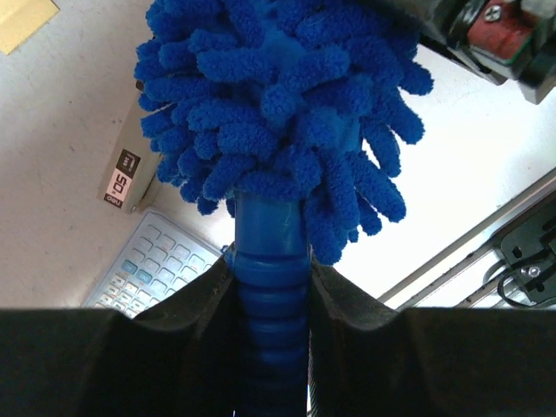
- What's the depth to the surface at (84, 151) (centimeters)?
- It's roughly 26.2 centimeters from the lens.
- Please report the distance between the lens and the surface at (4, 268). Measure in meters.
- 0.268 meters.
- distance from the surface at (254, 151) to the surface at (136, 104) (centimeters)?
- 15.3 centimeters
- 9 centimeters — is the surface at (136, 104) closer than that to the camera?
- No
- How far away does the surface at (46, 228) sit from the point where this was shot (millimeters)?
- Its depth is about 267 millimeters.
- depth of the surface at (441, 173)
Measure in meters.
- 0.277 meters, roughly.
